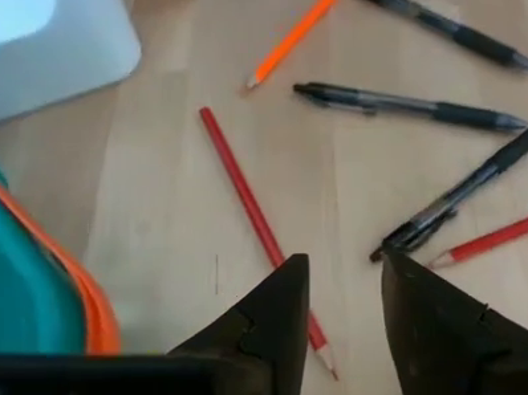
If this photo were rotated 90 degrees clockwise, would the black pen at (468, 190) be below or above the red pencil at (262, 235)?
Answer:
below
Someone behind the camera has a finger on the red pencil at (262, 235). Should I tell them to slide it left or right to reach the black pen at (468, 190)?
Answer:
right
